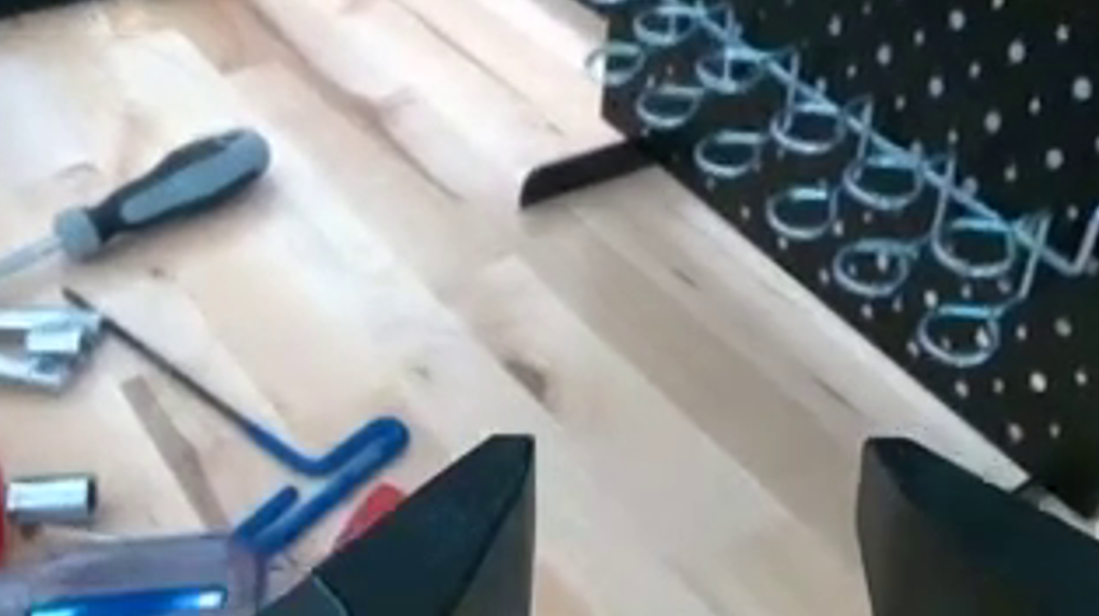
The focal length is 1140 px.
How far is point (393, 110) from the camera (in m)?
0.613
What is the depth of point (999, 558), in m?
0.079
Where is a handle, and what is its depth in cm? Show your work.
Position in the image: (215, 166)
Edges: (64, 244), (264, 144)
Apparent size = sqrt((264 - 64)^2 + (244 - 144)^2) = 224 px
True size ≈ 9.8 cm
Depth = focal length * true size / apparent size = 1140 * 9.8 / 224 = 49.9 cm
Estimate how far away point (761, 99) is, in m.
0.466
